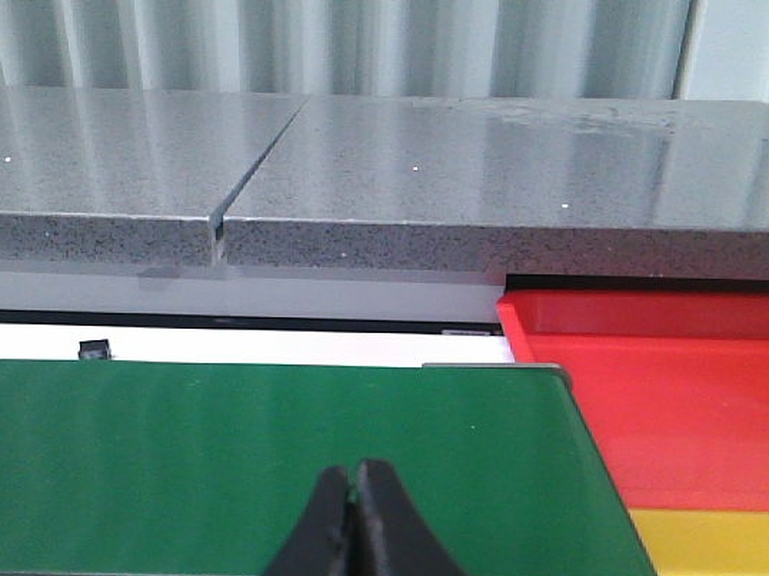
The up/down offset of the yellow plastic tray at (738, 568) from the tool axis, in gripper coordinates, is 0.153 m down.
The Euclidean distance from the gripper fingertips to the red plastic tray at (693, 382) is 0.448 m.
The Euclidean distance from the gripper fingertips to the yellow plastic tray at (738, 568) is 0.294 m.
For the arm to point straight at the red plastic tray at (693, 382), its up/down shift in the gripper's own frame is 0.140 m down.
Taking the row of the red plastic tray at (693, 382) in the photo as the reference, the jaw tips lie below it.
